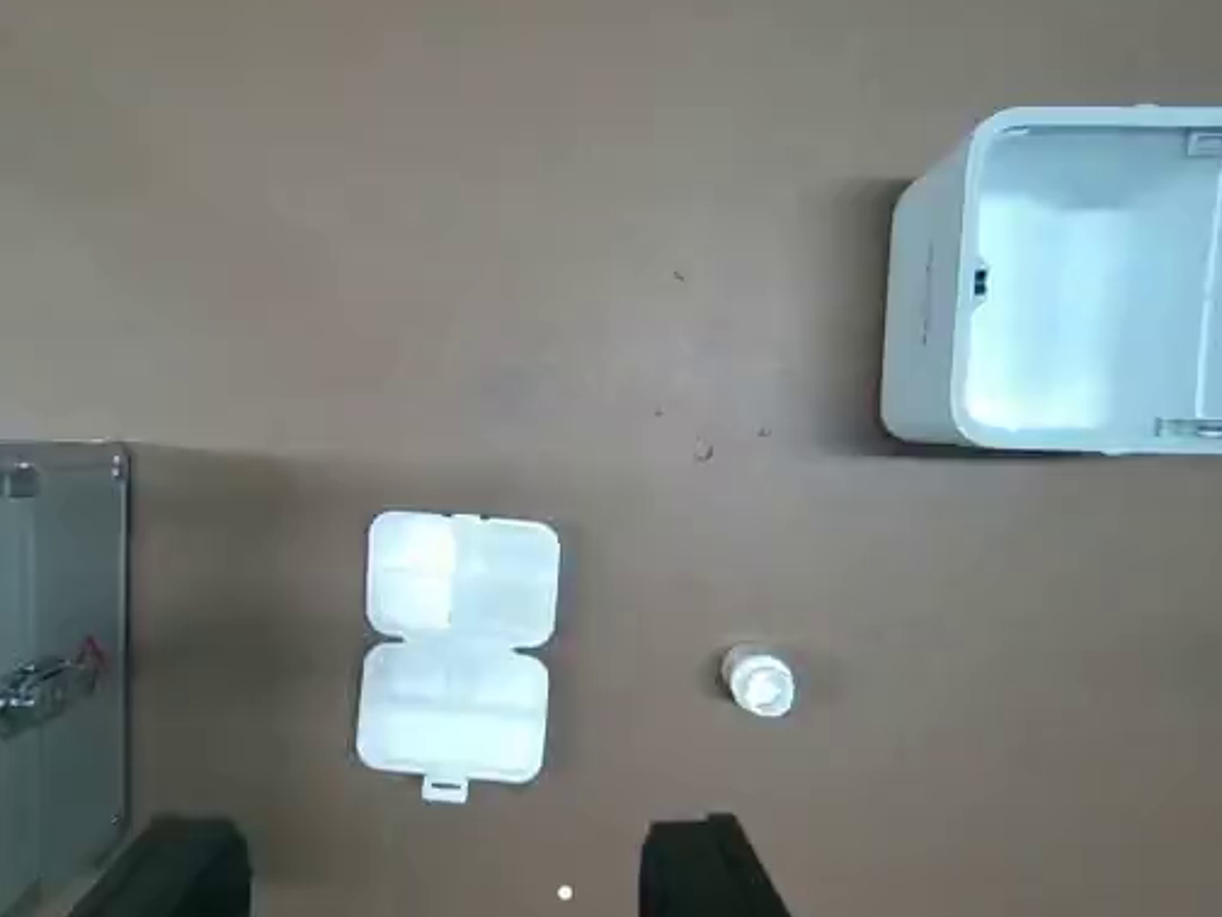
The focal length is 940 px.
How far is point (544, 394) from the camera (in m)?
0.546
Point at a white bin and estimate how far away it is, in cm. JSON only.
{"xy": [1085, 268], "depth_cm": 51.4}
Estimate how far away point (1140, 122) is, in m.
0.401
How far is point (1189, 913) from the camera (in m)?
0.553
